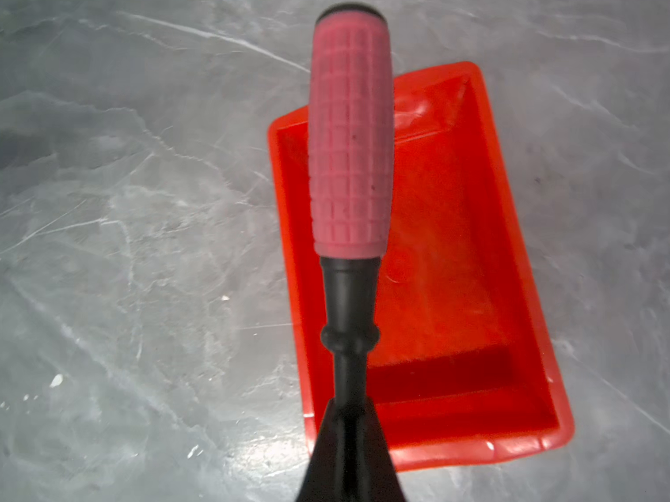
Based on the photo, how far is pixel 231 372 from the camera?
0.24m

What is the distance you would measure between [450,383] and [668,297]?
0.14 m

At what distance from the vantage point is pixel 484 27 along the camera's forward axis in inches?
8.51

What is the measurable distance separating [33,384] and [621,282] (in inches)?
18.95

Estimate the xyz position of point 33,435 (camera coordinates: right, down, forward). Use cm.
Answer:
(-27.0, 15.5, 28.4)

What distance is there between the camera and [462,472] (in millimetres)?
195

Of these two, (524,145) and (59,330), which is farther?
(59,330)

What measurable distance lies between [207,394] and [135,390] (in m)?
0.07

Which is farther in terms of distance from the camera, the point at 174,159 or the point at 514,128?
the point at 174,159

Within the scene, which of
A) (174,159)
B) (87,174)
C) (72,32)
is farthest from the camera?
(72,32)

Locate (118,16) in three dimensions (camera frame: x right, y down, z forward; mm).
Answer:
(-224, -228, 310)

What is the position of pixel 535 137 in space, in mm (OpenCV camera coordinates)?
(141, -75, 202)

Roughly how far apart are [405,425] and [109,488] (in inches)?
10.20

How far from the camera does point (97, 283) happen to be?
28.3cm

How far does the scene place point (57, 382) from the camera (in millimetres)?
283

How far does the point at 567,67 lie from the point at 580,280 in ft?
0.46

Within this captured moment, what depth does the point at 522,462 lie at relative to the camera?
0.19 m

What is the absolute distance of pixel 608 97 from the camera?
0.19 meters

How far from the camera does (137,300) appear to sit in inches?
10.63

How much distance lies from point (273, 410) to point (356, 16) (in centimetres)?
23.7

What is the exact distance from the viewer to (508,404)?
0.17 meters

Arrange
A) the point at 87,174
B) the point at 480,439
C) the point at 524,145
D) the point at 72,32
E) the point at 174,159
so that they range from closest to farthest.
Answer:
1. the point at 480,439
2. the point at 524,145
3. the point at 174,159
4. the point at 87,174
5. the point at 72,32

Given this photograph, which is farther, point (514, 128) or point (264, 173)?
point (264, 173)
